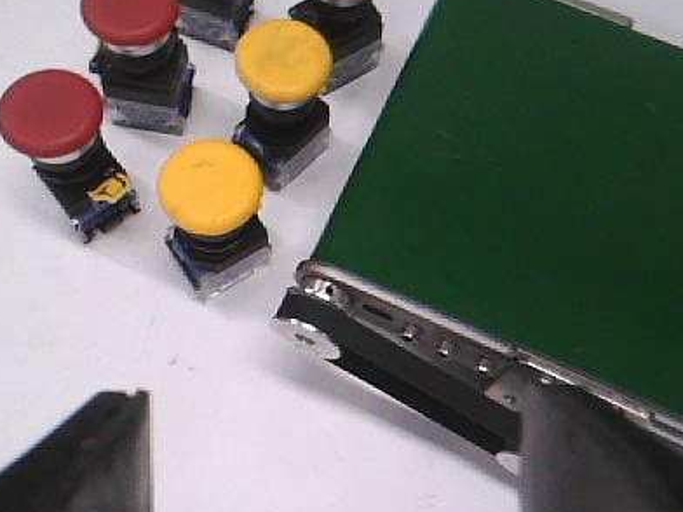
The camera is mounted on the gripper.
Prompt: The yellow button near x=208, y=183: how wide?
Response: 3.7cm

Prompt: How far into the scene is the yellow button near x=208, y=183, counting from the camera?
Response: 30.6cm

